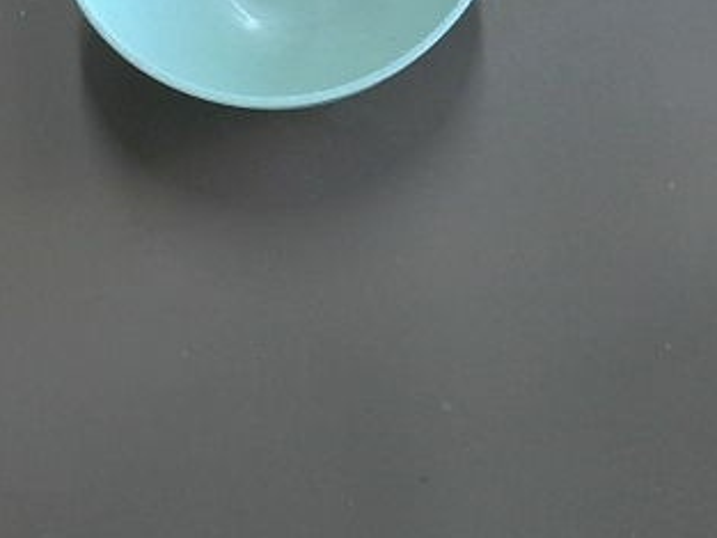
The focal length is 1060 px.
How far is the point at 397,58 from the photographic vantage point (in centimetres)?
29.5

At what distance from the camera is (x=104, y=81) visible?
0.357m

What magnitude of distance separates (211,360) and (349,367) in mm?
45

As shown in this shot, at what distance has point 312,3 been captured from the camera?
34.8 cm

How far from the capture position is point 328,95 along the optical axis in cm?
29.5

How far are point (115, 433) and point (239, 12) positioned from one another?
0.146 m

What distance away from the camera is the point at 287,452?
0.346m

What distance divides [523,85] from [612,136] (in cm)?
3.3

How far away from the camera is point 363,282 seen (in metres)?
0.349

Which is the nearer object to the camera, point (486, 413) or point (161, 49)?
point (161, 49)

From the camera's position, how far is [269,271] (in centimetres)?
35.0

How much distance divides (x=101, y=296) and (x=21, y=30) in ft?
0.321

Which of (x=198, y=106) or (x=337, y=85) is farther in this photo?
(x=198, y=106)

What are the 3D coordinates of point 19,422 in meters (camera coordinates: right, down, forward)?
(-0.113, 0.051, 0.350)

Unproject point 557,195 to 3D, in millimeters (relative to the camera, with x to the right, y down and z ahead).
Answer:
(64, -24, 348)

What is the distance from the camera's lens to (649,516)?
0.340m

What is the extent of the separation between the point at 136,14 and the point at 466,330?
0.475 ft

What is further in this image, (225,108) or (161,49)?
(225,108)

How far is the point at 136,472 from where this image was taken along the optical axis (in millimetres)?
347

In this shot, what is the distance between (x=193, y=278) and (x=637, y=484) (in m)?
0.156

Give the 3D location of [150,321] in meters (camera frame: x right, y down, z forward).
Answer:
(-0.069, 0.018, 0.351)
